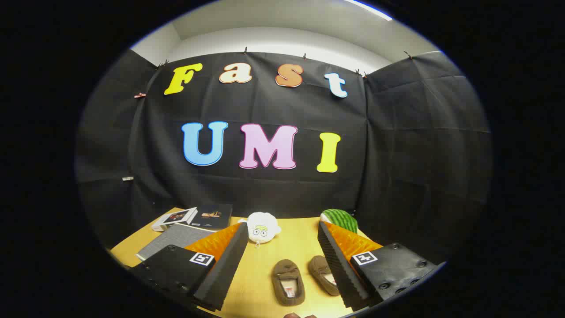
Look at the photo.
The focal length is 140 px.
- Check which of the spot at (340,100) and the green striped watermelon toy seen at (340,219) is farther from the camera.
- Comparing the green striped watermelon toy seen at (340,219) and the spot at (340,100), the more distant object is the spot at (340,100).
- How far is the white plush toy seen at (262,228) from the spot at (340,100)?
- As the crow flies, the white plush toy seen at (262,228) to the spot at (340,100) is 115.4 cm.
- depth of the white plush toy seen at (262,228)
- From the lens, the white plush toy seen at (262,228) is about 56.1 cm away.
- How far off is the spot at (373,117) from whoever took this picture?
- The spot at (373,117) is at a depth of 104.3 cm.
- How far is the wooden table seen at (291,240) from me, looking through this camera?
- In this image, the depth of the wooden table seen at (291,240) is roughly 57.9 cm.
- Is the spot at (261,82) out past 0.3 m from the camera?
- yes
